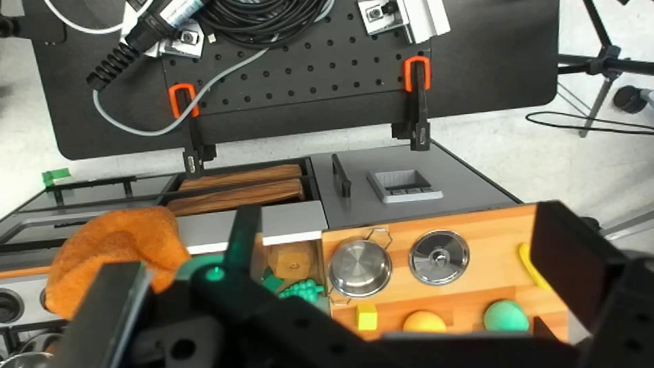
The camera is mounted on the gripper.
the pot how wide
[A] 9.9 centimeters [B] 5.0 centimeters
Answer: A
What distance separates the cube from the camera?
[A] 80.3 centimeters [B] 24.7 centimeters [C] 13.7 centimeters [D] 44.5 centimeters
Answer: A
Please estimate how far the cube located at (367,317) lies from the pot located at (360,267).
[A] 5.7 centimeters [B] 12.2 centimeters [C] 8.3 centimeters [D] 3.9 centimeters
Answer: C
